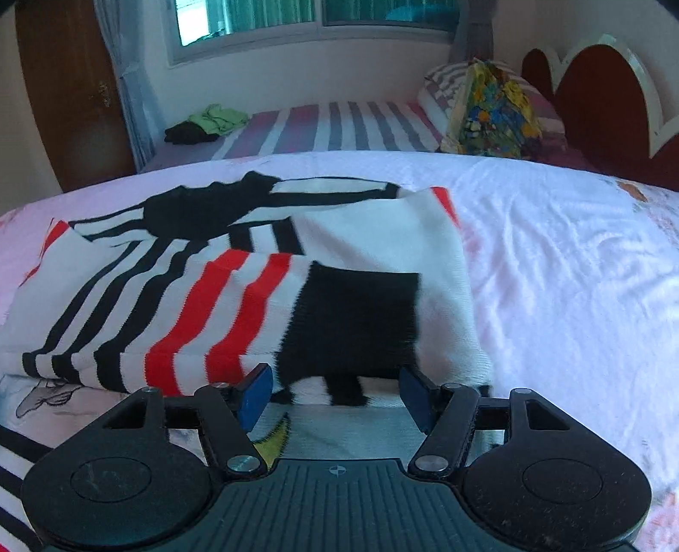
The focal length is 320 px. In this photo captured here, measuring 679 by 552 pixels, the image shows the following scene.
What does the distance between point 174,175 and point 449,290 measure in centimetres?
39.2

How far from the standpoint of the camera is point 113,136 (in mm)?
1563

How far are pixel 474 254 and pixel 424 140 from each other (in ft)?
3.44

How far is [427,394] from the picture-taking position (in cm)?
9.6

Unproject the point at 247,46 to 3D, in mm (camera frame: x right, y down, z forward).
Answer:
(-504, -1284, 1385)

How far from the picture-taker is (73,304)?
0.19 meters

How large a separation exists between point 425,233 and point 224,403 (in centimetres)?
19.7

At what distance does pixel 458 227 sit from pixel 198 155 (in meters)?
1.24

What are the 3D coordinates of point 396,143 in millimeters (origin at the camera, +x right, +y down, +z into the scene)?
(212, -497, 1108)

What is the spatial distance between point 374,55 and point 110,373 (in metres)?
1.84

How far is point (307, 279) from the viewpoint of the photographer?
205 millimetres

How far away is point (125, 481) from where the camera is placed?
0.134 ft

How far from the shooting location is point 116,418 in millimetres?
64

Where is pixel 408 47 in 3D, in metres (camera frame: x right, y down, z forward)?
(0.382, -1.268, 1.400)

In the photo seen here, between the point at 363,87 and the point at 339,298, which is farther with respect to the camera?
the point at 363,87

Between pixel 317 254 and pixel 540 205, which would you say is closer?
pixel 317 254

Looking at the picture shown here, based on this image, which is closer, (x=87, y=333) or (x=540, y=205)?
(x=87, y=333)

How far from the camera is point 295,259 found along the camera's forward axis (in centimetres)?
22.2

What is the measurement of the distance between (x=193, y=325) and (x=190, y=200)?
0.19 m

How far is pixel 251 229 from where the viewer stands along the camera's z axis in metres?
0.26

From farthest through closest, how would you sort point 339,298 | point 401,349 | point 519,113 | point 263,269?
point 519,113, point 263,269, point 339,298, point 401,349

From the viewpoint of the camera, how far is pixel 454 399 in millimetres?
83

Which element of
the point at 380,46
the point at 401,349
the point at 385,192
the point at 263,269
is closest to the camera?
the point at 401,349
